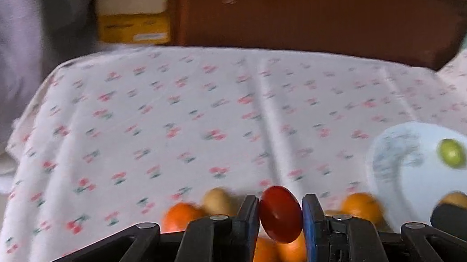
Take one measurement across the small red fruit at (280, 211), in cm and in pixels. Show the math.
Physical span ~ 2.6 cm
Opposite edges: (277, 186), (284, 244)
Apparent span = sqrt((284 - 277)**2 + (244 - 186)**2) = 58 px
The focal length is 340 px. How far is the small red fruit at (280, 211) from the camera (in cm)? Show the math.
Depth = focal length * physical span / apparent span = 340 * 2.6 / 58 = 15.2 cm
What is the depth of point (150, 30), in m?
0.538
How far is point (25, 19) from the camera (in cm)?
37.1
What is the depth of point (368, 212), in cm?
25.5
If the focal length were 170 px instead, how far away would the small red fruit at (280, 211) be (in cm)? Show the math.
Depth = focal length * physical span / apparent span = 170 * 2.6 / 58 = 7.6 cm
